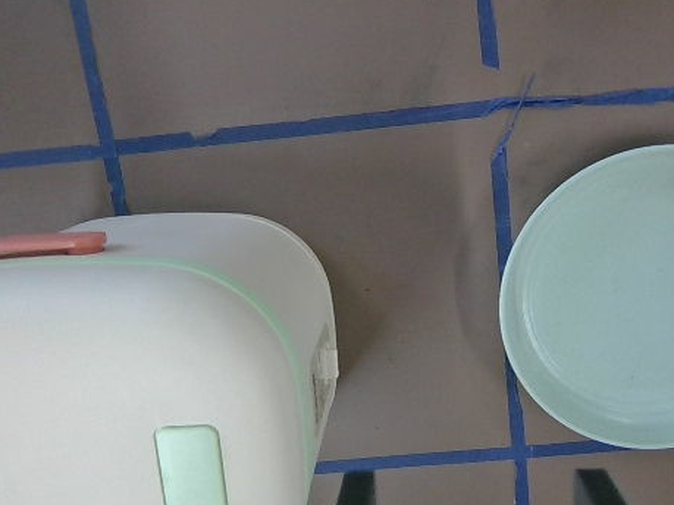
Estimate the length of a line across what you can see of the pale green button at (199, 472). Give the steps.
True span ≈ 2.5 cm
Edge pixels: (161, 478), (222, 470)
Apparent span = √((222 - 161)² + (478 - 470)²) = 62 px
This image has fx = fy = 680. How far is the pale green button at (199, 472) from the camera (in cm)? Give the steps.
Depth = focal length · true span / apparent span = 680 · 2.5 / 62 = 27.4 cm
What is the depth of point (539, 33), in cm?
40.3
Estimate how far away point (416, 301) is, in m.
0.45
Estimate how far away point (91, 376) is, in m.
0.27
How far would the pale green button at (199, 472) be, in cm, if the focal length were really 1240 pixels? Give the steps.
Depth = focal length · true span / apparent span = 1240 · 2.5 / 62 = 50.0 cm
